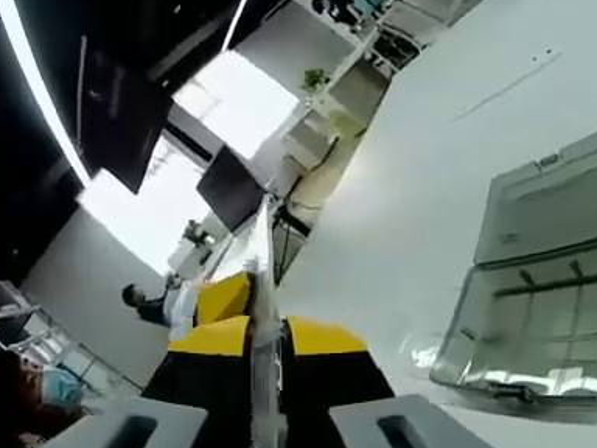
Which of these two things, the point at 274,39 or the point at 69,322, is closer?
the point at 69,322

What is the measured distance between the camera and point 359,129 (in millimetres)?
3977

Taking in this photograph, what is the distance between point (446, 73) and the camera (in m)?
0.76

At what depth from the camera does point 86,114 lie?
35.98 inches

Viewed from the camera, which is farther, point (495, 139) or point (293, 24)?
point (293, 24)

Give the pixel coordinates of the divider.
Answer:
(265,322)

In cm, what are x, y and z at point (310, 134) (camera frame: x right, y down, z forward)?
(18.2, -127.5, 459.7)

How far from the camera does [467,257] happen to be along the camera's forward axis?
0.37 m

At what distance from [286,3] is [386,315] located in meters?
6.46

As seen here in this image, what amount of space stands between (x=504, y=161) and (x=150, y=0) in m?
3.43

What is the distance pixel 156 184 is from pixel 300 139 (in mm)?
2120

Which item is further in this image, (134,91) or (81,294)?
(81,294)

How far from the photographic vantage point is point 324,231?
862mm

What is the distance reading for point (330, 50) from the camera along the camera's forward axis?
5361 millimetres

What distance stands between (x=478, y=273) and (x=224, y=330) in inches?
10.83

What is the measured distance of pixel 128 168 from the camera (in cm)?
106.5

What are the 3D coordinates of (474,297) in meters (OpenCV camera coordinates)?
(0.173, 0.077, 0.284)

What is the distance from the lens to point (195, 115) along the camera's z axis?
461.6cm
